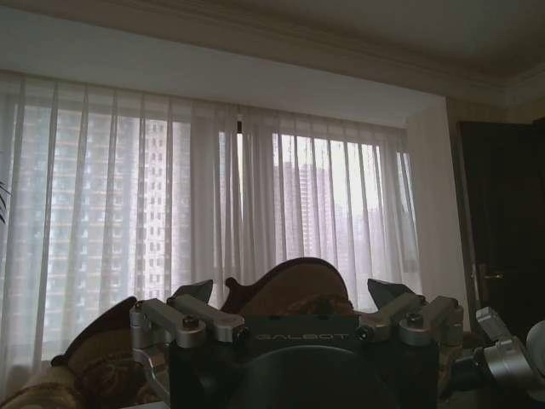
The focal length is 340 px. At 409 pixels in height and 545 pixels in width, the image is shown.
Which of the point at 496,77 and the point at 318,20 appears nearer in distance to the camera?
the point at 318,20

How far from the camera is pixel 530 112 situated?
2575mm

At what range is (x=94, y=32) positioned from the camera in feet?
5.492

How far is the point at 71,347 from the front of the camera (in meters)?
1.628

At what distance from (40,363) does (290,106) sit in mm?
2463

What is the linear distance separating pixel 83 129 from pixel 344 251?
227.4 cm

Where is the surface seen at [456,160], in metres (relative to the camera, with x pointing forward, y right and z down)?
(2.397, 1.301, -0.341)

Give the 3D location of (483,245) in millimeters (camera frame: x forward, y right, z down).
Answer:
(2228, 1394, 252)

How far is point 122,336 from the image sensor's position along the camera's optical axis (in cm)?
169.7

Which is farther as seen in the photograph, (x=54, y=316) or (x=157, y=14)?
(x=54, y=316)

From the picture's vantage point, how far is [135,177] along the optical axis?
2.419m

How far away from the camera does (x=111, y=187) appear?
2.345m

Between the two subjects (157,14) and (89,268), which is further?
(89,268)

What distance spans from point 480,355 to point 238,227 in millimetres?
2210

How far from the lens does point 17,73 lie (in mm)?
2215

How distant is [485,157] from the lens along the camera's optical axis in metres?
2.318

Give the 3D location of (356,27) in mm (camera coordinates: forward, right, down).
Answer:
(2050, 503, -1108)

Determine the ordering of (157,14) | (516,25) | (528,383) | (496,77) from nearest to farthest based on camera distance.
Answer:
(528,383) → (157,14) → (516,25) → (496,77)

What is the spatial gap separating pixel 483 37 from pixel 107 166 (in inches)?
104.55

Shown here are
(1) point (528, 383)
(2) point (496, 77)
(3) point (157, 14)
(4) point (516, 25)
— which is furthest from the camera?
(2) point (496, 77)

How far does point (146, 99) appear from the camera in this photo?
2518 millimetres

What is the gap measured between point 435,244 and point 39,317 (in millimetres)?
2763

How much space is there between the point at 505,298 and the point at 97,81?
3076 millimetres
